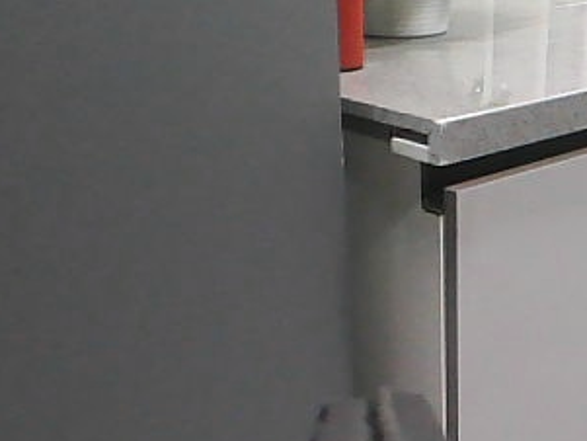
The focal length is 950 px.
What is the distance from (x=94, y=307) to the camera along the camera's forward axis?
0.68m

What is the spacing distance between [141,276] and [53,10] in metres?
0.19

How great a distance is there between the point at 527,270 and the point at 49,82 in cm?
55.5

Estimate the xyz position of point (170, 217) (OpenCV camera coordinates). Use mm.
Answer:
(-89, -2, 705)

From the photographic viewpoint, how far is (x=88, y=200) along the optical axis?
0.66 m

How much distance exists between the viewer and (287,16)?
74.5 centimetres

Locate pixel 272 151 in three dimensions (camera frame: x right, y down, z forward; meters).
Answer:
(-0.017, -0.055, 0.761)

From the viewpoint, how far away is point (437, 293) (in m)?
0.94

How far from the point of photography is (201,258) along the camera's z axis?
28.75 inches

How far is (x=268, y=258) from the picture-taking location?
30.53 inches

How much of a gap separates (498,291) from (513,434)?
0.589 feet

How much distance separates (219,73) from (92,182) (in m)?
0.13

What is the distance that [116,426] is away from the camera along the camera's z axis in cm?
70.6

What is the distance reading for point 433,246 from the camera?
3.038 ft

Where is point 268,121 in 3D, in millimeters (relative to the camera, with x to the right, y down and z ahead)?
(-20, -78, 753)

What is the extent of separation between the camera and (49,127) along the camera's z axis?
2.071 feet

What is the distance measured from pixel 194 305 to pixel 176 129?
13.4cm

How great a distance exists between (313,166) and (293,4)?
13.2cm
